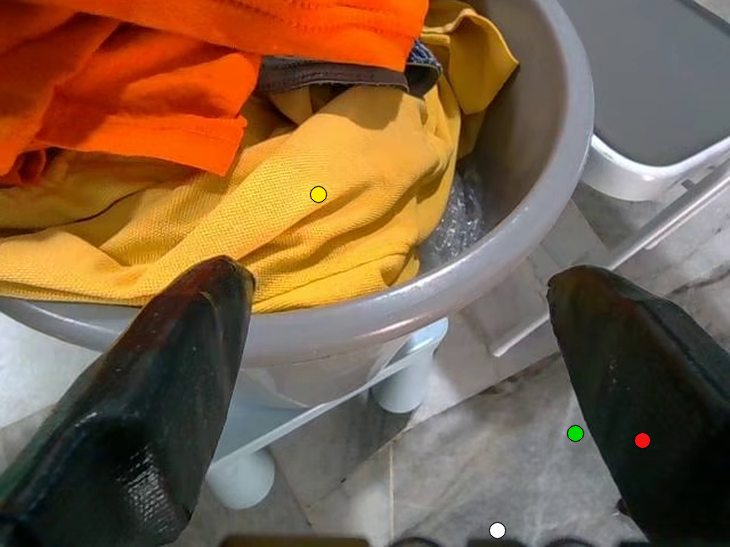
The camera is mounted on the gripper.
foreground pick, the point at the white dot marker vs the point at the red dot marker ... The point at the red dot marker
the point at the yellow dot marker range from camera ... 16.7 cm
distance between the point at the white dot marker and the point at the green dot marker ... 19.5 cm
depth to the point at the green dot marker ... 72.5 cm
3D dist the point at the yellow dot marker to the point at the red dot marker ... 12.5 cm
